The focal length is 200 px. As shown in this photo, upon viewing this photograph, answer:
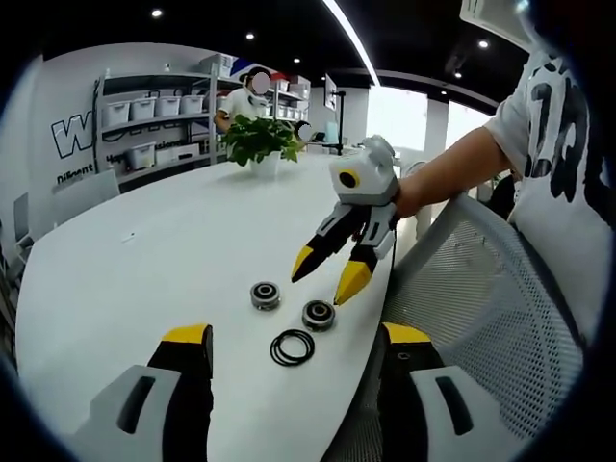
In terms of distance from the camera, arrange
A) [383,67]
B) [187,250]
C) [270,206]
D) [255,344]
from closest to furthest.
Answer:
[255,344], [187,250], [270,206], [383,67]

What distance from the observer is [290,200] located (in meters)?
0.647

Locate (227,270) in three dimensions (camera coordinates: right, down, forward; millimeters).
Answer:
(-131, 63, 329)

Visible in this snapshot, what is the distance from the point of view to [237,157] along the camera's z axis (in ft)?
2.745

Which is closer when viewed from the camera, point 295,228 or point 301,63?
point 295,228

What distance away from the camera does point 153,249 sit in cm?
36.0

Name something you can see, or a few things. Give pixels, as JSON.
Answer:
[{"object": "mesh chair", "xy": [480, 289]}]

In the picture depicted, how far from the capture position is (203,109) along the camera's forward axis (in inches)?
86.63

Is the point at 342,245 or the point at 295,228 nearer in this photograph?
the point at 342,245

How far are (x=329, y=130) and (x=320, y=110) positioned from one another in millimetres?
3750

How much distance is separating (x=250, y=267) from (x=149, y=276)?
197 mm

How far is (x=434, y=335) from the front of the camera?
7.20 inches

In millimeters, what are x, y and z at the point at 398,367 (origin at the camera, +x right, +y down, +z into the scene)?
(40, 57, 66)

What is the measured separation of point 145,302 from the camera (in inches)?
9.30

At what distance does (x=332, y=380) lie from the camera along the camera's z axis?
0.178 metres

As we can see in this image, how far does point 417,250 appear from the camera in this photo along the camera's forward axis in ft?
1.060

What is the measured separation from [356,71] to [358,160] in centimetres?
532.9

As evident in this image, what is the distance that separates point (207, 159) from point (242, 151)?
2.306 metres
